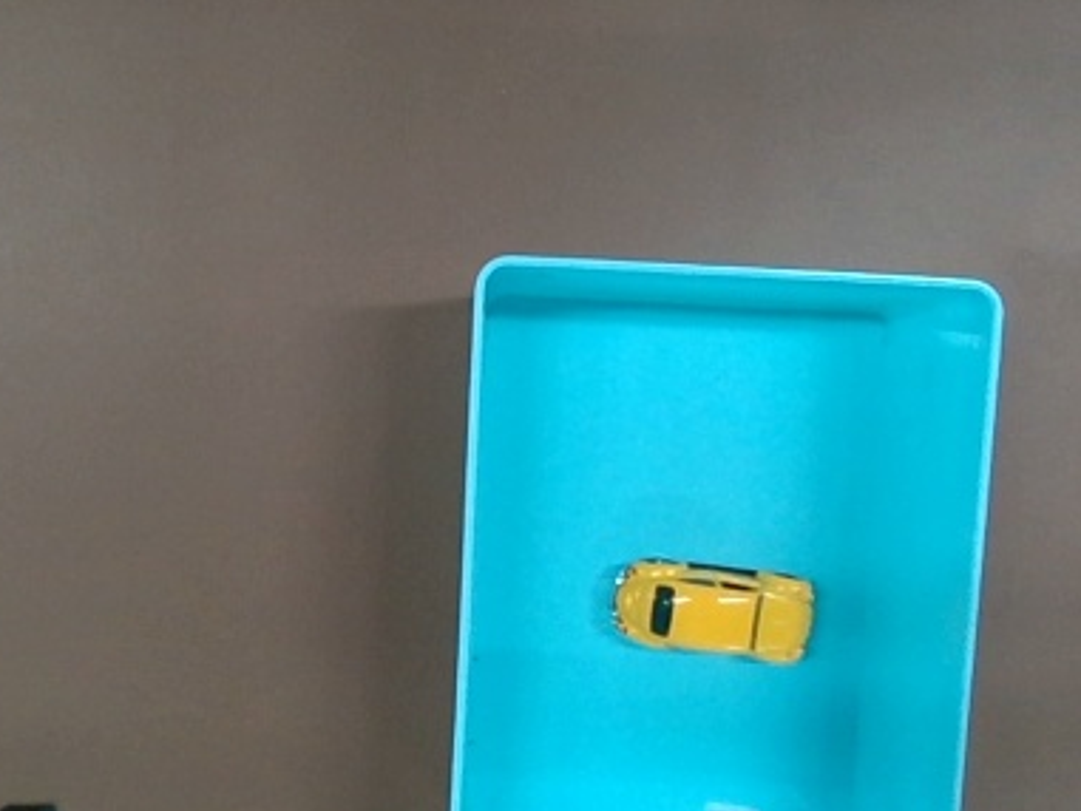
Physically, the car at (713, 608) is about 10.4 centimetres in length.
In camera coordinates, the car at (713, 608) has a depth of 57.0 centimetres.
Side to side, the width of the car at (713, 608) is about 4.5 centimetres.
